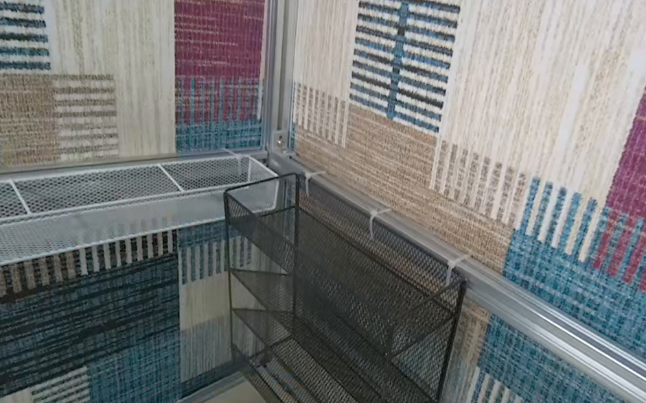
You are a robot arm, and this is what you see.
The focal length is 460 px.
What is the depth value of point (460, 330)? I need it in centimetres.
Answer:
58.1 cm
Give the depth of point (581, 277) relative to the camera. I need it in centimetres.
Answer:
44.1 cm
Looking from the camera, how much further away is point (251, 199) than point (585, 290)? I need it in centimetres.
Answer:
25.3 cm
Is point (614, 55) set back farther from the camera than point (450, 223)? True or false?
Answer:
false
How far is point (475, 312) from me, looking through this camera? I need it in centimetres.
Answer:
55.5 cm
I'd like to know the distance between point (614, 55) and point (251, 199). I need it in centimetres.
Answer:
48.6 cm
